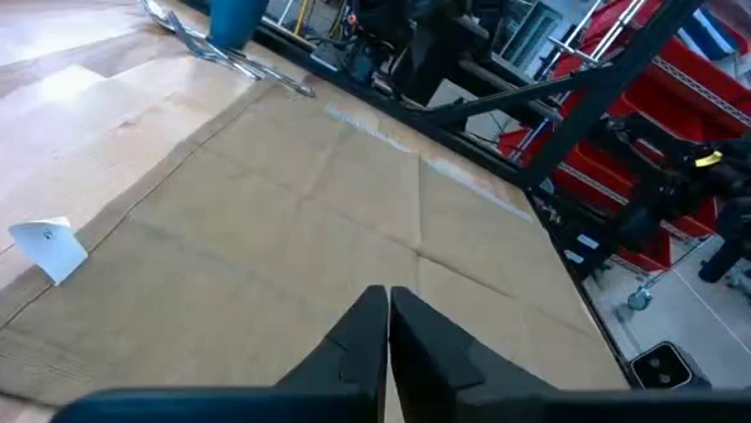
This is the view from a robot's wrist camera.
(1) The small white tag at (52, 244), left or right of the fingertips, and how much?
Solution: left by 15.7 centimeters
(2) What's the camera's distance to the small white tag at (52, 244)?
Solution: 19.9 centimeters
